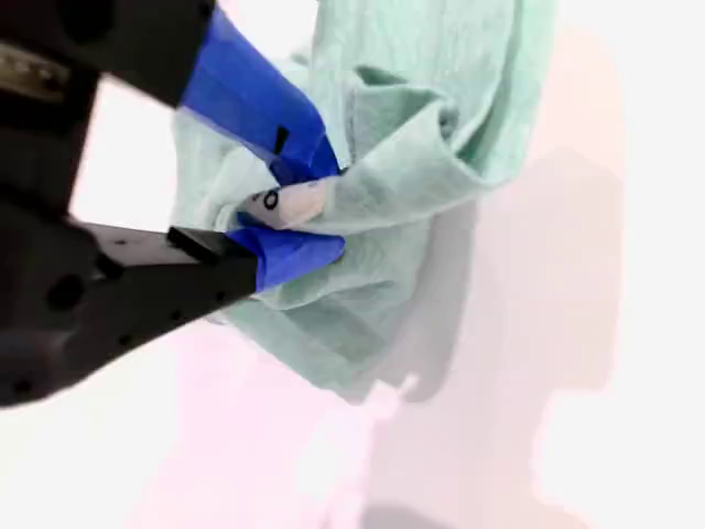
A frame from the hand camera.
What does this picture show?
A black gripper with blue tips is pinching a folded pale green cloth over a white surface.
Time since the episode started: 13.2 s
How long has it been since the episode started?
It has been 13.2 seconds since the episode started.
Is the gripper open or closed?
The gripper is closed on some fabric.
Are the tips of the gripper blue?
Yes, they are blue.
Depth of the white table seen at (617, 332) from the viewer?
Approximately 11.4 centimetres.
